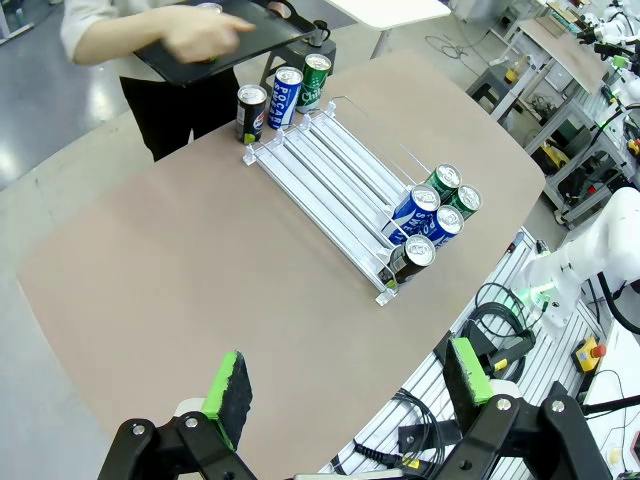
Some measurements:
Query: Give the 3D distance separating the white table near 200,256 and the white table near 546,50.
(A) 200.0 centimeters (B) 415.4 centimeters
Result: A
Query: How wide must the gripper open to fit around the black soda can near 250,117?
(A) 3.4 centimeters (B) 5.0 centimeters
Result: B
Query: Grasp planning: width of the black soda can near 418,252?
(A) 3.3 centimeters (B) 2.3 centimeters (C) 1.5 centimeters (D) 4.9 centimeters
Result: D
